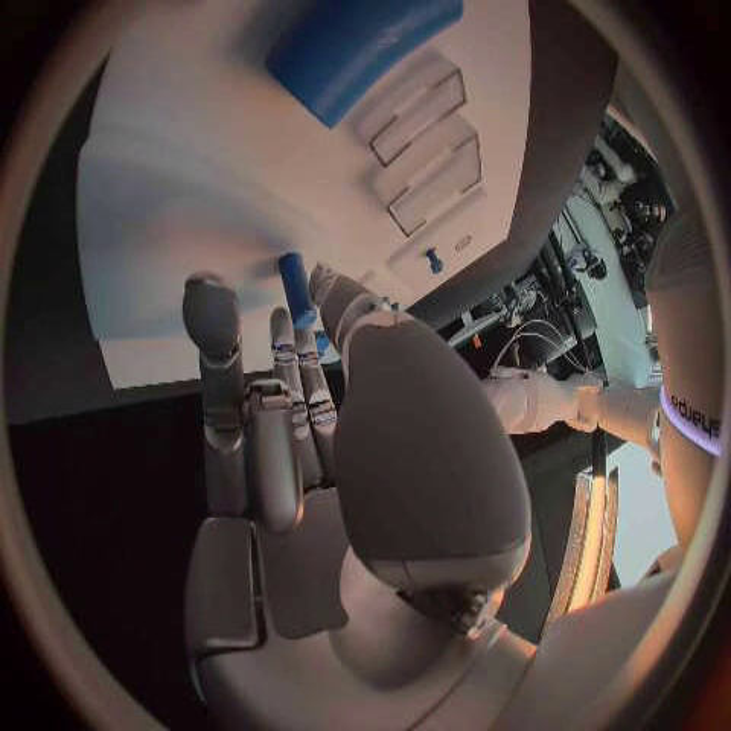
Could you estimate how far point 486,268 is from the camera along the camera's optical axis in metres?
0.35

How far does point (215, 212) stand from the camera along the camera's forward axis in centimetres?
8.0

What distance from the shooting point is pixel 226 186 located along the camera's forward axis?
0.07 meters

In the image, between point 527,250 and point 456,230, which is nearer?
point 456,230

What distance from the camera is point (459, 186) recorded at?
0.11 metres

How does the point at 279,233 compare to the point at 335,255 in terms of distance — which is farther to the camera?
the point at 335,255

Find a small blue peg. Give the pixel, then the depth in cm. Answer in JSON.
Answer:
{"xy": [293, 284], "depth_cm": 11.7}

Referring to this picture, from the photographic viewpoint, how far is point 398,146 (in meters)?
0.08

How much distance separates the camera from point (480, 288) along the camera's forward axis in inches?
17.82

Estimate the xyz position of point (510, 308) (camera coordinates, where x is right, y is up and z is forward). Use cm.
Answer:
(105.4, 31.5, 117.1)

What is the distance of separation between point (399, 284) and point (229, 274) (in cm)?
19.2

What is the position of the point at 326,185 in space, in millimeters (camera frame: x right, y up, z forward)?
(-19, 84, 101)

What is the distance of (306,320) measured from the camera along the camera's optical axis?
11.7 centimetres

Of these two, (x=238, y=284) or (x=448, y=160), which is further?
(x=238, y=284)

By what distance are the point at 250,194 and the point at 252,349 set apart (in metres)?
0.16

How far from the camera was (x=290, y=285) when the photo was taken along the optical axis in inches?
4.62

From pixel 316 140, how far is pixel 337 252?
0.264ft

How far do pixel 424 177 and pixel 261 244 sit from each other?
10.7cm
